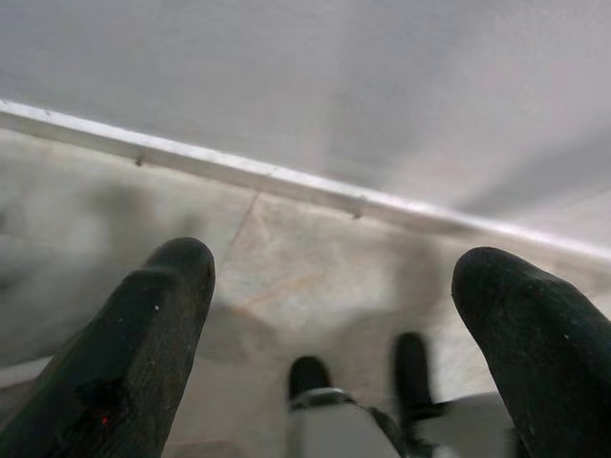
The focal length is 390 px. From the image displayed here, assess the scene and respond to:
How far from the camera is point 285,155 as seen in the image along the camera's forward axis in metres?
0.54

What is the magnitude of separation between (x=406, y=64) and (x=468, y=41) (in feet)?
0.16

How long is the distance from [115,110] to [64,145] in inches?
8.52

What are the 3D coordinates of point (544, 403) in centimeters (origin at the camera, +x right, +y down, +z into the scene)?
(4.2, 3.1, 6.9)

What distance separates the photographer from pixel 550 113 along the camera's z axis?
1.089 ft

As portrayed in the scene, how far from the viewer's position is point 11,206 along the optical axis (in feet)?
2.12

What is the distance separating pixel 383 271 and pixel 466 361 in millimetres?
213

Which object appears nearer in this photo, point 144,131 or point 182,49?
point 182,49

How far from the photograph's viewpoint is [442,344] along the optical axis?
2.235ft

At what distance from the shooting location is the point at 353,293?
2.230 ft

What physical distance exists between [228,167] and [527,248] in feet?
1.74

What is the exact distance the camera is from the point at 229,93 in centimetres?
40.9

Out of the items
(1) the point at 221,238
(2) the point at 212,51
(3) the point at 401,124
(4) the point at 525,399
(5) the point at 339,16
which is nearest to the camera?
(4) the point at 525,399

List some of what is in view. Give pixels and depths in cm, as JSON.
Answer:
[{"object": "skirting strip", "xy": [285, 181], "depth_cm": 60.0}]

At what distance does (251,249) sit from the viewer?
66.1 cm

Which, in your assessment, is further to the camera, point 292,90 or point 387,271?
point 387,271

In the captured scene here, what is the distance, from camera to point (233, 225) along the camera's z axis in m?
0.66

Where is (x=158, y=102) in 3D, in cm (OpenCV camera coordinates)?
(-18.4, -15.3, 46.8)
